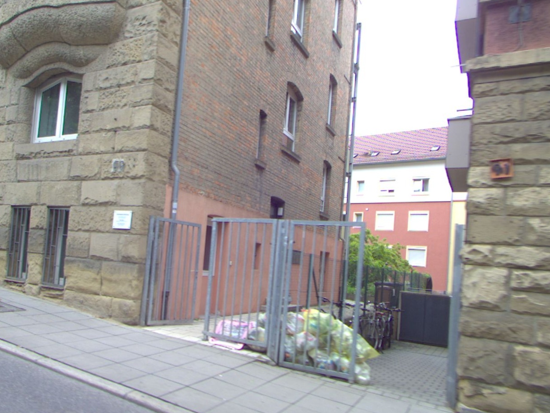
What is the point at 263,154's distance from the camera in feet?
39.5

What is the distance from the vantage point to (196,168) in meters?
8.99

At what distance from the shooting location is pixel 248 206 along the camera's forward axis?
11166mm

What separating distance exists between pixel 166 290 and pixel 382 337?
6.67m

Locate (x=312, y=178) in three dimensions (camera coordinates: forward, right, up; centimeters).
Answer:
(1562, 124, 90)

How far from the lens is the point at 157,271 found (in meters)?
7.65

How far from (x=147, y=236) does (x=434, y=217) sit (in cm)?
3505

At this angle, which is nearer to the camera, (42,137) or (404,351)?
(42,137)

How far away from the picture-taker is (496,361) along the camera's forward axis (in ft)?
16.6

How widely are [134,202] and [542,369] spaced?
5.95 m

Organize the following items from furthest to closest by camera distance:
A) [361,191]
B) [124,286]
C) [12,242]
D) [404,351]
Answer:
1. [361,191]
2. [404,351]
3. [12,242]
4. [124,286]

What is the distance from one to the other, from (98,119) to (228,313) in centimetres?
488

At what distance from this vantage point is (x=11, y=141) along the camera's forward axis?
29.5ft

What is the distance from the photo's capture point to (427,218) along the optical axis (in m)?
39.4

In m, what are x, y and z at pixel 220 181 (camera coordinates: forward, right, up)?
(9.91, -1.24, 0.53)

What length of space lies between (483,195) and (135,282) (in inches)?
202

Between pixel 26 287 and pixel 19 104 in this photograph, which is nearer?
pixel 26 287

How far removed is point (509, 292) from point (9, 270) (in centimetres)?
881

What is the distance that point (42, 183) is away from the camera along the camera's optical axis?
841 cm

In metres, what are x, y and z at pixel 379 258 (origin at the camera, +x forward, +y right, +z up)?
(31.70, 7.08, -3.51)

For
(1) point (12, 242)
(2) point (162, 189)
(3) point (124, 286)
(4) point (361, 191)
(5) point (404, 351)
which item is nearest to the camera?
(3) point (124, 286)

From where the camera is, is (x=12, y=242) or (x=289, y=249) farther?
(x=12, y=242)

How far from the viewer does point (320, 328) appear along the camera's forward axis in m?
6.13
